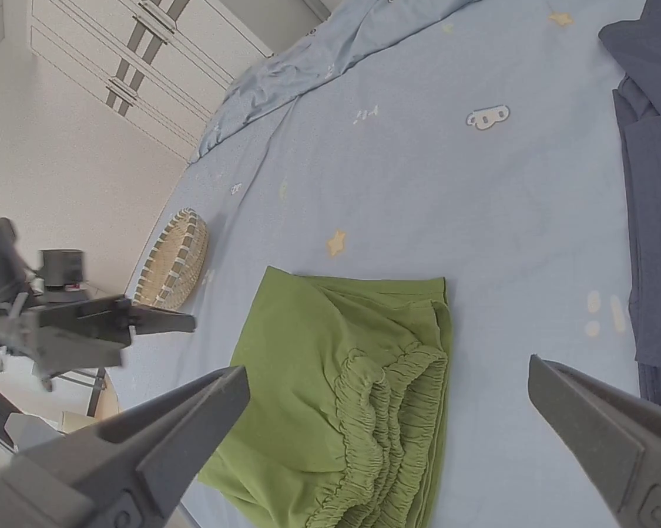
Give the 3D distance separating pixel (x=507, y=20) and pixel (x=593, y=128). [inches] Around 11.1 inches.
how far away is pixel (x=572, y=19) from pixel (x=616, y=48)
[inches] Around 4.6 inches.
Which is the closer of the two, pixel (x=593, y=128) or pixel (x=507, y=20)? Pixel (x=593, y=128).
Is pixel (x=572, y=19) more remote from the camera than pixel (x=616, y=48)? Yes.
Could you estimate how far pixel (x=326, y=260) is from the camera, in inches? Around 15.0 inches.
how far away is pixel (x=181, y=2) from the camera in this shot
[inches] Around 40.6 inches.
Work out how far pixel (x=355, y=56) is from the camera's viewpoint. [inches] Around 22.9 inches.
